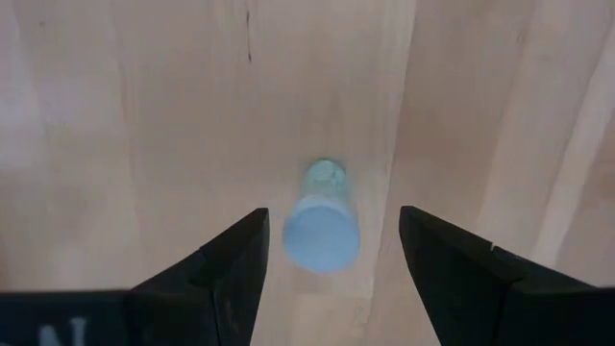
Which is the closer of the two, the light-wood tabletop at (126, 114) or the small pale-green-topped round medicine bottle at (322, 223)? the small pale-green-topped round medicine bottle
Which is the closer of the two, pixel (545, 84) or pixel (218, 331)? pixel (218, 331)
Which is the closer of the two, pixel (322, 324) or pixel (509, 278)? pixel (509, 278)
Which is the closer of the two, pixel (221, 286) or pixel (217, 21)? pixel (221, 286)
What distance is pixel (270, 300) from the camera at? ~19.2 cm
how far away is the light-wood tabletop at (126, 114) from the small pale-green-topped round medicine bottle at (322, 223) ~12.7 cm
